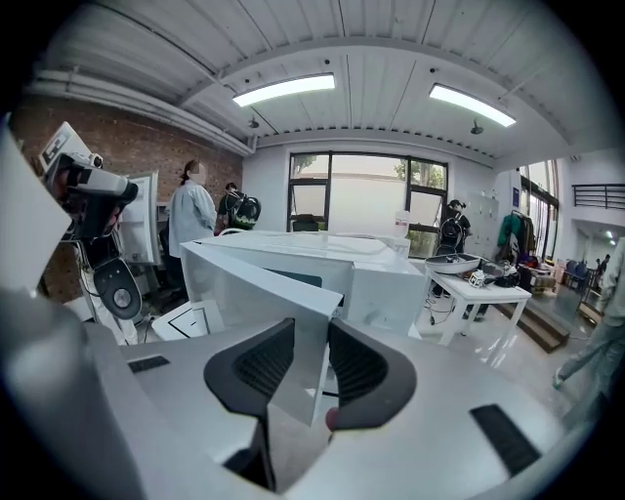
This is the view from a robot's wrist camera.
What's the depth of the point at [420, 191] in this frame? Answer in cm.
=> About 268.9 centimetres.
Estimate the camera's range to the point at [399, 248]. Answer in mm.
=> Estimated at 2393 millimetres.
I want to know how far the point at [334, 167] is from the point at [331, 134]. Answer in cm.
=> The distance is about 70.5 centimetres.
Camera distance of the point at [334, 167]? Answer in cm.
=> It's about 299.7 centimetres away.
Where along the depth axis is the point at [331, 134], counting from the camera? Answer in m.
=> 2.504 metres or so.
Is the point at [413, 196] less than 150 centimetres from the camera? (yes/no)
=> No
